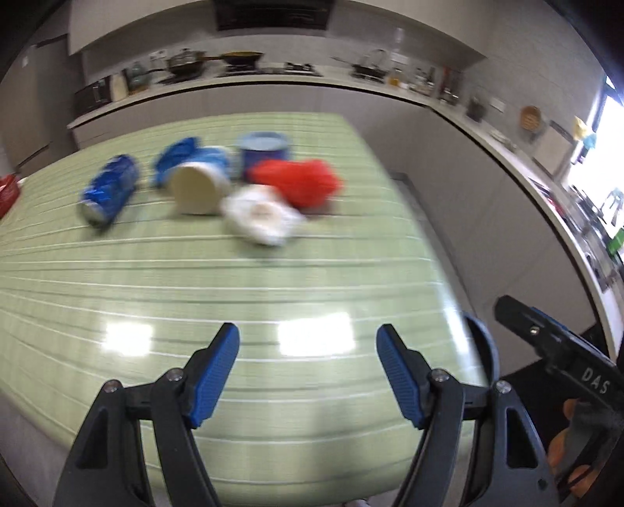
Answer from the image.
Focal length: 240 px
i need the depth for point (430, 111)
52.8 inches
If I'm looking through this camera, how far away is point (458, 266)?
53.5 inches
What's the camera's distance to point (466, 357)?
7.3 inches
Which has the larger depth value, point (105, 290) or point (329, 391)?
point (105, 290)
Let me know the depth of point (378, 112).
56.5 inches
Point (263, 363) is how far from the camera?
6.9 inches
